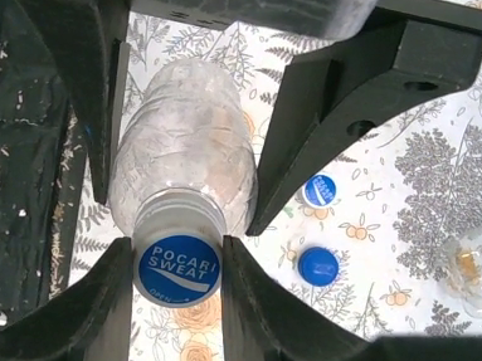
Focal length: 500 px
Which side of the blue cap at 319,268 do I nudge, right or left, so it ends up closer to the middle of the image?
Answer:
right
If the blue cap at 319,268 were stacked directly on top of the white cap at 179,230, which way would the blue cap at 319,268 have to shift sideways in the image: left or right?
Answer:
left
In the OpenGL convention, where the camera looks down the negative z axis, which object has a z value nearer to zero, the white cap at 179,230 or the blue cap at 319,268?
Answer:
the white cap
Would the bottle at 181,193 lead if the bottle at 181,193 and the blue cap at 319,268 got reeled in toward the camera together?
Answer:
yes
